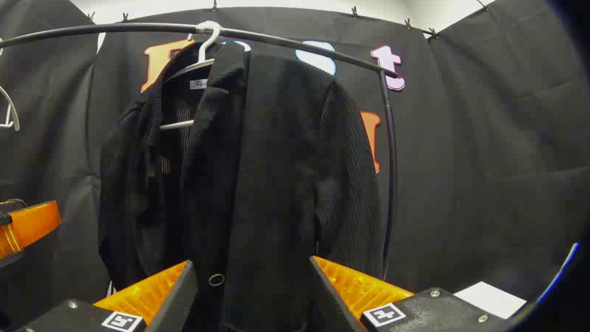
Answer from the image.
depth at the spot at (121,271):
31.2 cm
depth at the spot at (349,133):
25.2 cm
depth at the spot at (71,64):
64.6 cm
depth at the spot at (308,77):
26.9 cm
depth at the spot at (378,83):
103.4 cm
